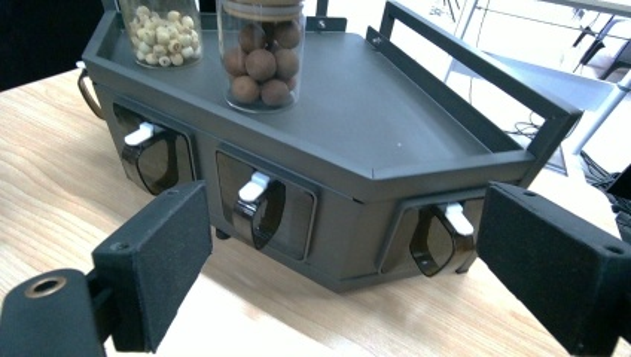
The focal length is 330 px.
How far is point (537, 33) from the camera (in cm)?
234.0
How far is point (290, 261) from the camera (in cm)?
25.9
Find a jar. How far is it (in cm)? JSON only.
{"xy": [261, 24], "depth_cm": 20.4}
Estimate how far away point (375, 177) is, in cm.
17.5
